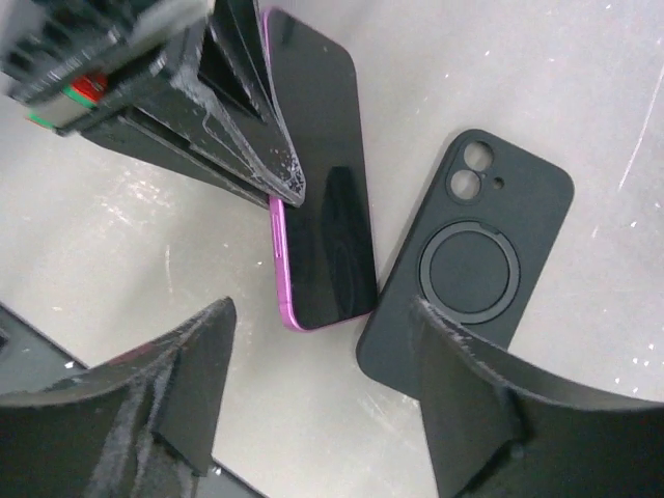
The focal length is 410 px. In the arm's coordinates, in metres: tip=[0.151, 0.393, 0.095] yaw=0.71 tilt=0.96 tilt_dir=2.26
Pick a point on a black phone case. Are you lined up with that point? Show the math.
Black phone case: at (473, 254)
Going straight down, the gripper lands at: (320, 304)
Gap right in the image: about 0.083 m
Gap up in the image: about 0.026 m
Image right, in the arm's axes = (cos(yaw), sin(yaw)) = (cos(0.71), sin(0.71)) = (0.758, 0.652)
Image up, in the arm's axes = (-sin(yaw), cos(yaw)) = (-0.652, 0.758)
Move = gap right * image right + gap up * image up = 0.083 * (0.758, 0.652) + 0.026 * (-0.652, 0.758) = (0.046, 0.074) m
Target = tip + move = (0.151, 0.393) + (0.046, 0.074) = (0.197, 0.467) m
Length of the move = sqrt(0.046^2 + 0.074^2) = 0.087 m
Lined up (within 0.02 m)? 0.087 >= 0.02, so no
